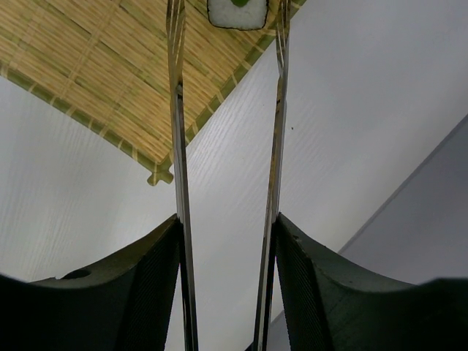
Seen from the wrist camera, the sushi roll at pixel x=244, y=14 is offset from the fingertips by 11 mm to the right.
To be level with the sushi roll at pixel x=244, y=14, the gripper must still advance 129 mm.
